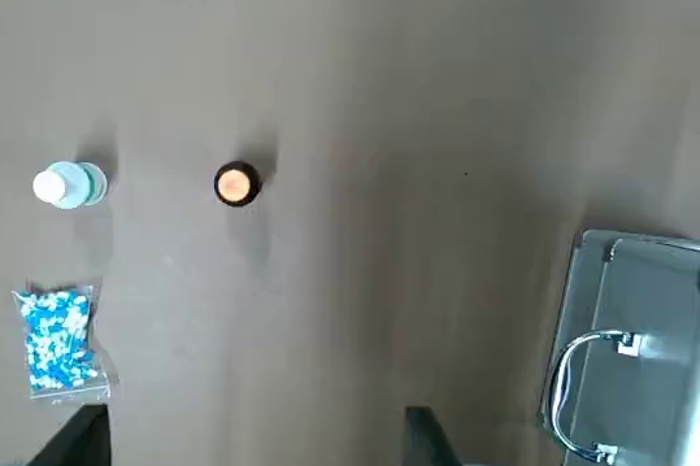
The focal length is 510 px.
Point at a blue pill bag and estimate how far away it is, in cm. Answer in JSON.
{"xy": [66, 370], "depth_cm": 58.0}
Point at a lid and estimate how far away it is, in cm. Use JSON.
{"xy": [48, 184], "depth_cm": 45.6}
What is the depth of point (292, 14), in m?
0.531
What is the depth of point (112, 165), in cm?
55.1
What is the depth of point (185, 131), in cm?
54.8
